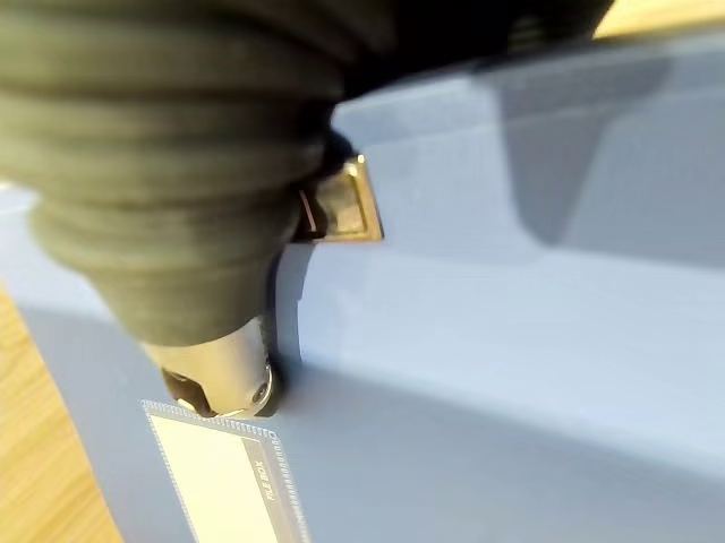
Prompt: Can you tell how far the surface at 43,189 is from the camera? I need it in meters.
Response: 0.065 m

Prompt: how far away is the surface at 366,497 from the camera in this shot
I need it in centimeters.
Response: 11.2 cm

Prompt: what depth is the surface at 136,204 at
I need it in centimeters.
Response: 6.4 cm

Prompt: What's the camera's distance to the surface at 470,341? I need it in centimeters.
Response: 7.8 cm

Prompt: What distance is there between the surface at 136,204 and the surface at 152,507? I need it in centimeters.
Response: 17.9 cm

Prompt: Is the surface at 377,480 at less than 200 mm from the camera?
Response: yes

